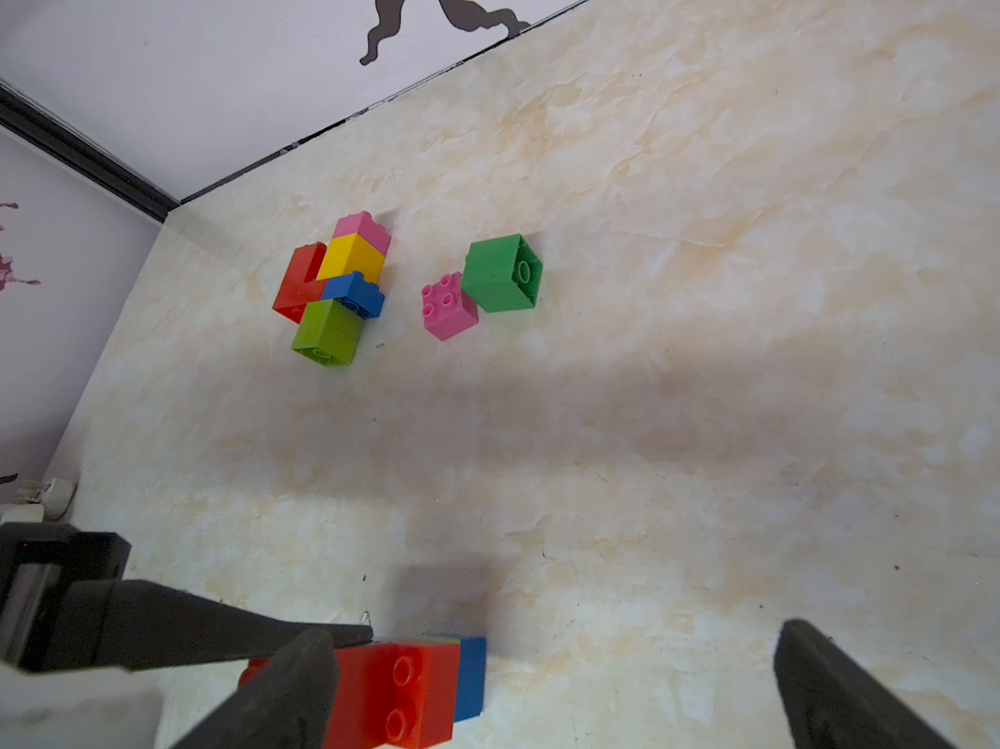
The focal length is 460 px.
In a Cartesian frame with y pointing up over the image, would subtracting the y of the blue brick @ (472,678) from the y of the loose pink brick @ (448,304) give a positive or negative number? Positive
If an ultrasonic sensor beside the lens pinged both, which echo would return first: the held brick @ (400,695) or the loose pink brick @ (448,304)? The held brick
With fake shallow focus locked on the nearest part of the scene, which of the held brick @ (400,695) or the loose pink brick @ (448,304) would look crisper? The held brick
